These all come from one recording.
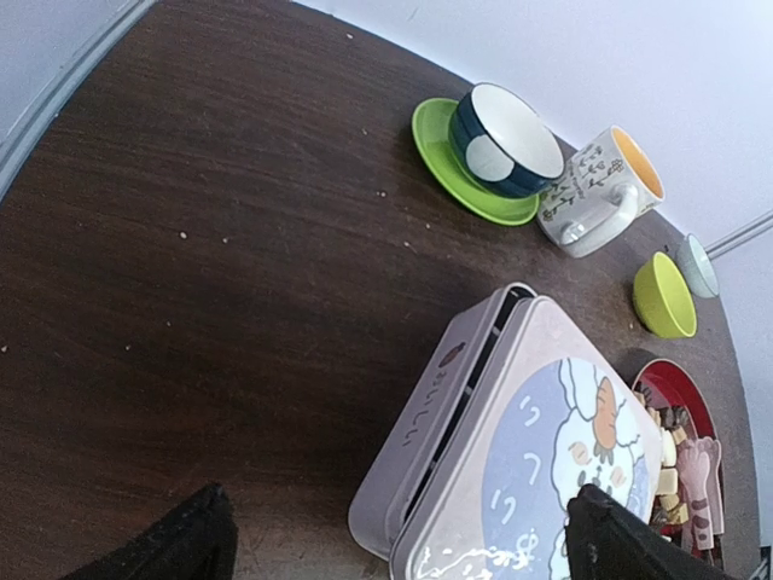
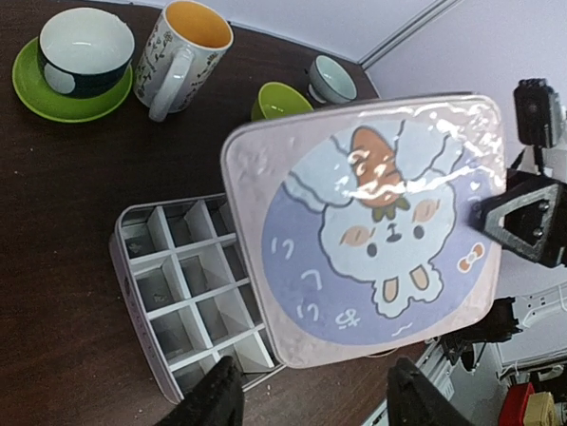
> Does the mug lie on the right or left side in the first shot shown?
right
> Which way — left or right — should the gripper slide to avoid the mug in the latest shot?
right
